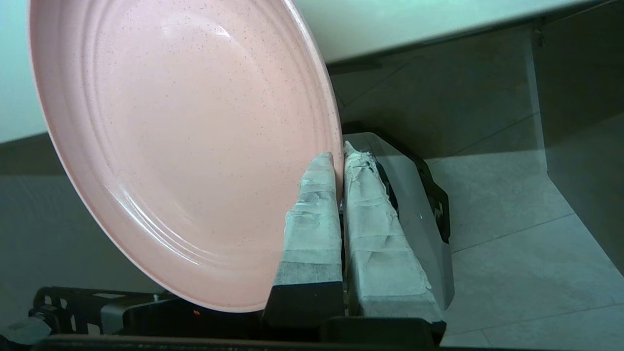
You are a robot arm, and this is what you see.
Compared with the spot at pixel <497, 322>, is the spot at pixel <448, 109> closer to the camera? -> yes
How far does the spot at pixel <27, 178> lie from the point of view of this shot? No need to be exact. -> It's roughly 877 millimeters from the lens.
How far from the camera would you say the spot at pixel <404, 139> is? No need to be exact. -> Maybe 1131 millimeters.
